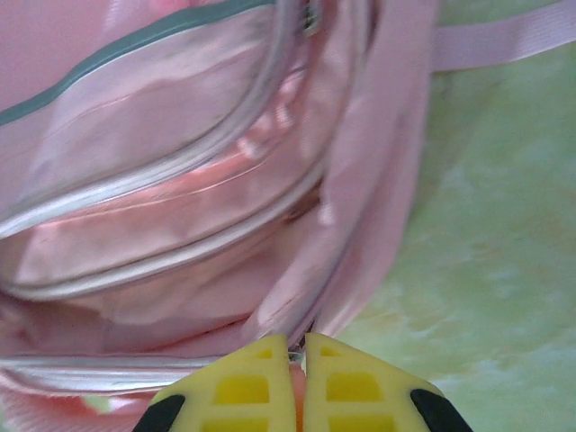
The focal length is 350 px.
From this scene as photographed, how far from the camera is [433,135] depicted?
18.5 centimetres

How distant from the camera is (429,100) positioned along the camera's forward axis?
0.189 metres

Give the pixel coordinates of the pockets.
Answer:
(134, 136)

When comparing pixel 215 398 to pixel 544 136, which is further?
pixel 544 136

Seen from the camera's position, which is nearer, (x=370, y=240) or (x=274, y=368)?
(x=274, y=368)

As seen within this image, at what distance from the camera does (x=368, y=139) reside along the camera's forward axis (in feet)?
0.436

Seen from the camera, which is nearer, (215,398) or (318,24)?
(215,398)

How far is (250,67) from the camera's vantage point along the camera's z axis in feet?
0.469

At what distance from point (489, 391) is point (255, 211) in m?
0.132

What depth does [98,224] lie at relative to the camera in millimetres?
165

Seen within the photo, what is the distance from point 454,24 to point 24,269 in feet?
0.854

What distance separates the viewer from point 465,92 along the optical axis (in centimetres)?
18.4

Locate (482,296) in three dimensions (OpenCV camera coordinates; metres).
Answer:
(0.090, 0.038, 0.163)

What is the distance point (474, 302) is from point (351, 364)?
117mm

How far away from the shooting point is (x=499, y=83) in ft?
0.593

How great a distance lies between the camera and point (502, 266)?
16.3 centimetres

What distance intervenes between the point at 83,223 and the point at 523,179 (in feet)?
0.701

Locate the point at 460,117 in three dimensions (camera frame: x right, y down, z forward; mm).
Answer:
(89, -52, 183)
